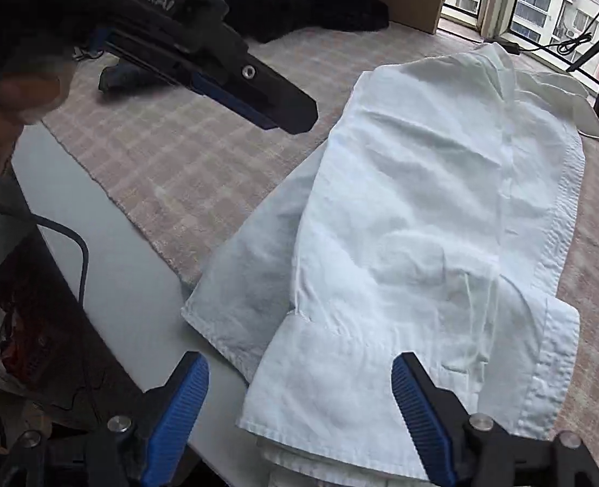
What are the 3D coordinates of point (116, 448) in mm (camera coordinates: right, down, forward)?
(-44, 48, 59)

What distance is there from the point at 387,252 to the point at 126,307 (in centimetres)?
18.4

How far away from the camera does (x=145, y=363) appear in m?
0.189

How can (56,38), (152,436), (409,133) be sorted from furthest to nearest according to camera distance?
(409,133), (56,38), (152,436)

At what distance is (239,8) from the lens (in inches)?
16.34

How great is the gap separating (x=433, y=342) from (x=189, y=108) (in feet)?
1.105

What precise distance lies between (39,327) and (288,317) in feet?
3.938

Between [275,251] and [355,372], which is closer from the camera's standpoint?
[355,372]

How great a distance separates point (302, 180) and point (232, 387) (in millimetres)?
146

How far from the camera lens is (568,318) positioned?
14.9 centimetres

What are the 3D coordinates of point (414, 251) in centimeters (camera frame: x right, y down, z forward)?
(7.3, 0.5, 20.2)

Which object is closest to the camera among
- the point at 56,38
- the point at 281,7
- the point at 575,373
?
the point at 56,38

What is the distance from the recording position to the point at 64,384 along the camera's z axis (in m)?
0.821

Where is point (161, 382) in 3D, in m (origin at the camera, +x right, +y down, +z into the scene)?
(-0.087, 0.085, 0.182)

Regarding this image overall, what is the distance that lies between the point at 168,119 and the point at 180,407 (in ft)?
1.089

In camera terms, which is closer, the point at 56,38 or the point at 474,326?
the point at 56,38

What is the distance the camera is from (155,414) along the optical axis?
0.246 feet

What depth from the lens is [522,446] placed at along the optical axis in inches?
2.32

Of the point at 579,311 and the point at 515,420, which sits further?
the point at 579,311

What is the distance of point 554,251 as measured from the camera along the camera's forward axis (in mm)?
212

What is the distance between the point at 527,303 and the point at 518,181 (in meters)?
0.130

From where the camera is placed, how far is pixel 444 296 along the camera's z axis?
0.183 metres

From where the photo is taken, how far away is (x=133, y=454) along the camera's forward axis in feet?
0.201
